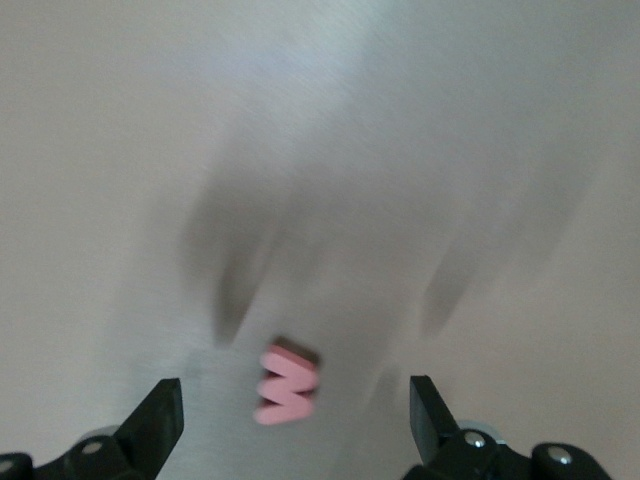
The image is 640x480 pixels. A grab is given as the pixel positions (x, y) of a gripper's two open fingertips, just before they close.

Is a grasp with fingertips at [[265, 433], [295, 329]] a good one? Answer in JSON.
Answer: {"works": true}

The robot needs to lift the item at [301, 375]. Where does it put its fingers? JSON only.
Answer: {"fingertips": [[239, 377], [336, 387]]}

